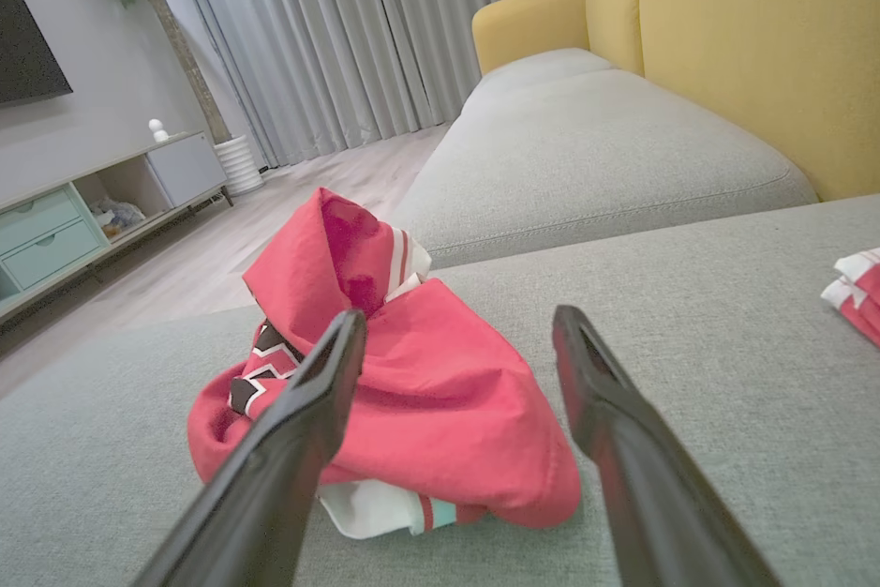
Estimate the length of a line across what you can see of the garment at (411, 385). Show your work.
Actual size ≈ 14.1 cm
Edge pixels: (353, 537), (449, 289)
Size in the image = √((449 - 353)² + (537 - 289)²) = 266 px
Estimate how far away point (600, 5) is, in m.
1.814
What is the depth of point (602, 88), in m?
1.050
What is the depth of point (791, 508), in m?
0.159
